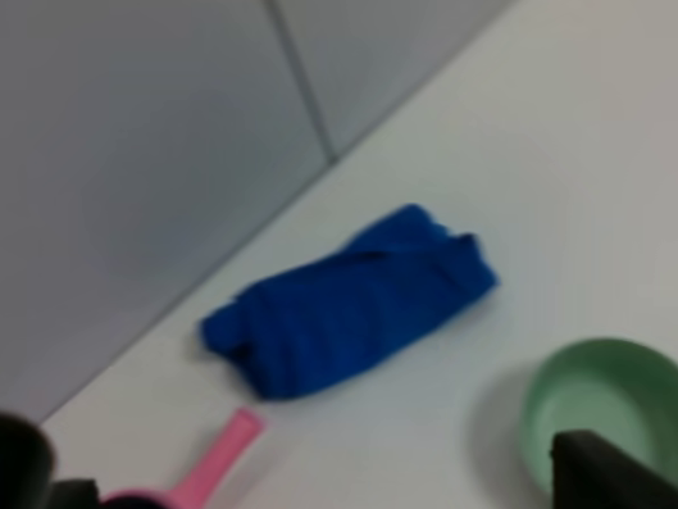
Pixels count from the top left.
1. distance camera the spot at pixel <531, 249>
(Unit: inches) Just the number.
21.7
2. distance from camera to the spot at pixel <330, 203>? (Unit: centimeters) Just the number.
58.6
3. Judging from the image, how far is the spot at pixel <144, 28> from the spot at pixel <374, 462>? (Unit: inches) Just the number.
11.7
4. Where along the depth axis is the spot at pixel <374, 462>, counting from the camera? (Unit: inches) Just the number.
20.0
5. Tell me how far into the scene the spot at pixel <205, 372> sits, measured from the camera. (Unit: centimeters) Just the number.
54.5
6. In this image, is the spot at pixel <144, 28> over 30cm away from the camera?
yep
